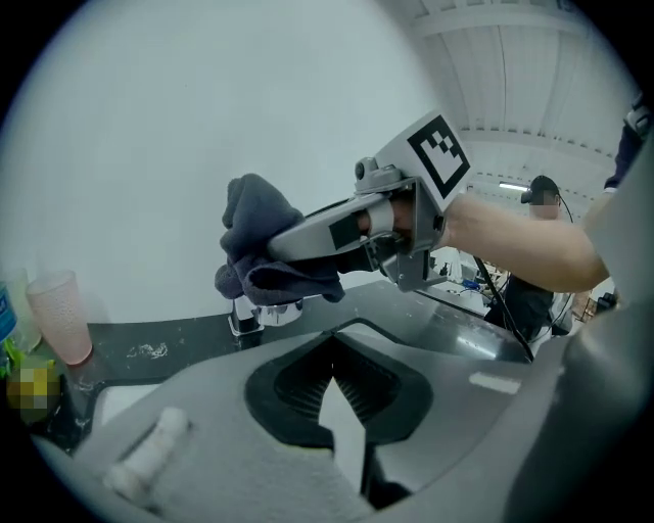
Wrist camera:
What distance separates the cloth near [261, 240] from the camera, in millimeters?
It's 111 millimeters away.
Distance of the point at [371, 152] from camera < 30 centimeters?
No.
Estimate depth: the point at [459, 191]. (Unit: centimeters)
I'd estimate 9.3 centimeters.
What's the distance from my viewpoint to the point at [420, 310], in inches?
Around 13.8 inches.
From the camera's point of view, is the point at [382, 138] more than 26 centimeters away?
Yes.
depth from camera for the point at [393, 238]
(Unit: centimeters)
Looks like 13.2 centimeters.
